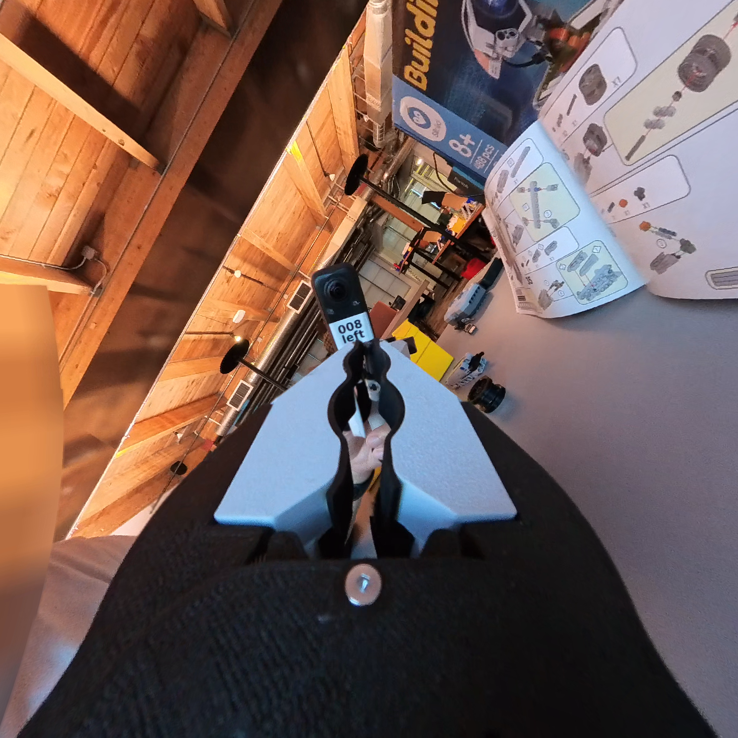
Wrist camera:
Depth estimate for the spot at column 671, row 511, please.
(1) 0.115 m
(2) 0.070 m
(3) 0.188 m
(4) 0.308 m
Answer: (1) 0.115 m
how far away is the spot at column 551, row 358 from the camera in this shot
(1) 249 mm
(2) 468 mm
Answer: (1) 249 mm
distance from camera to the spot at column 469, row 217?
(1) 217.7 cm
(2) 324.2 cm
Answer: (2) 324.2 cm
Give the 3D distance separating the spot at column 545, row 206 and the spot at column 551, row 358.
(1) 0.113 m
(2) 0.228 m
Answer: (1) 0.113 m
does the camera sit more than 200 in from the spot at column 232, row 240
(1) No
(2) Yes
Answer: (1) No
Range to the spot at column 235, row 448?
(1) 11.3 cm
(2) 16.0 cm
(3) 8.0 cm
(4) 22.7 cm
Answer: (3) 8.0 cm
